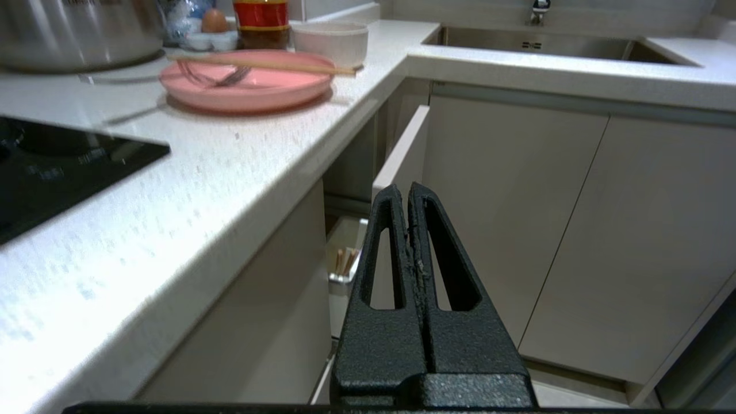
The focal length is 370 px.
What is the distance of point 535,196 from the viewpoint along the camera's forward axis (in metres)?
0.774

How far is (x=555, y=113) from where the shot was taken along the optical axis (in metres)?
0.675

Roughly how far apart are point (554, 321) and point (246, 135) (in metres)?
0.923

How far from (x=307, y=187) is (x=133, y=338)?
190 mm

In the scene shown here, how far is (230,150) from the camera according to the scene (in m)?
0.294

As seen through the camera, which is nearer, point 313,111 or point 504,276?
point 313,111

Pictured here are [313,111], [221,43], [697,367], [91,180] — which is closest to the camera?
[91,180]

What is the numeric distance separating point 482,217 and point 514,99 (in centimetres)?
27.0

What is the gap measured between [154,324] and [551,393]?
112.0cm

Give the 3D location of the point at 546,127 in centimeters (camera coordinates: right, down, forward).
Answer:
(33.4, -16.0, 69.3)

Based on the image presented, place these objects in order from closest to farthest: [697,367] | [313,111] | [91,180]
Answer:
[91,180] → [313,111] → [697,367]

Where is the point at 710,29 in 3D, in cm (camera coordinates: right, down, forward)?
(84.6, -45.4, 91.1)

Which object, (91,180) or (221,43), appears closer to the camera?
(91,180)

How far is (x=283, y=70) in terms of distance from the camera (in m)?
0.437

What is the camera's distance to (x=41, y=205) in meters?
0.215

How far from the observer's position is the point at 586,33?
3.247 feet

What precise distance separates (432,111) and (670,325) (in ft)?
2.445

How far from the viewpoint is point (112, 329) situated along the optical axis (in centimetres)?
15.8

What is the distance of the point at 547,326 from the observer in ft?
3.170

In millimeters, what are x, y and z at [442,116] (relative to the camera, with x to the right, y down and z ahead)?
(148, -192, 739)

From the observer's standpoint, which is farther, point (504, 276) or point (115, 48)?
point (504, 276)

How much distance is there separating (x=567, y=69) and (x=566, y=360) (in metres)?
0.784

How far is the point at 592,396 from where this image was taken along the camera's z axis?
1.006 meters
